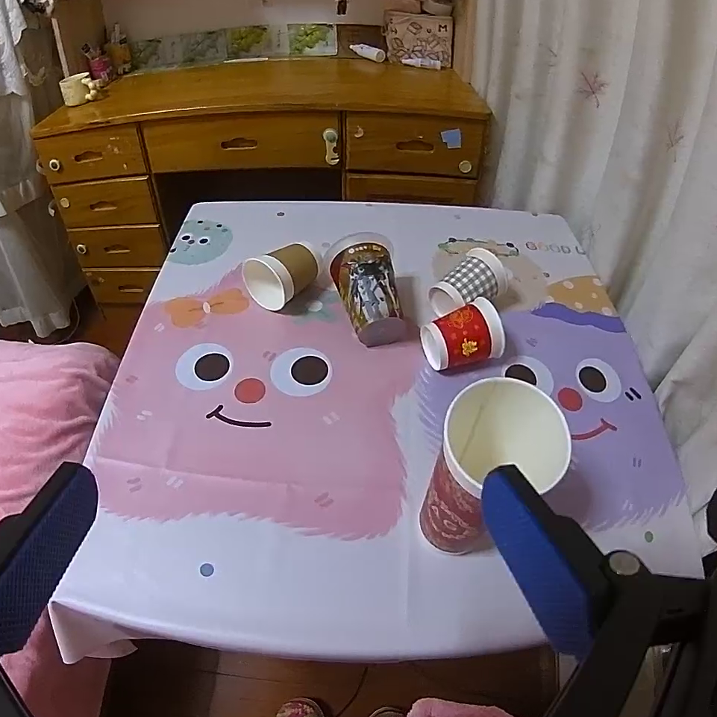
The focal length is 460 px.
Query: Length of the brown cup @ (x=363, y=274) (longest side) (inches)?
Result: 5.5 in
Query: How much distance separates the camera from the brown cup @ (x=363, y=274) (inches)?
Result: 21.5 in
Query: Can the hand, opened 1 in, get around the brown cup @ (x=363, y=274)?
Result: no
Query: Do you think the short red cup @ (x=467, y=335) or the printed cup @ (x=272, y=277) is closer to the camera?
Result: the short red cup
Query: Planning a pinch grasp on the printed cup @ (x=272, y=277): how wide is it (inches)?
Result: 2.6 in
Query: How much does the printed cup @ (x=272, y=277) measure along its longest side (inches)?
Result: 4.1 in
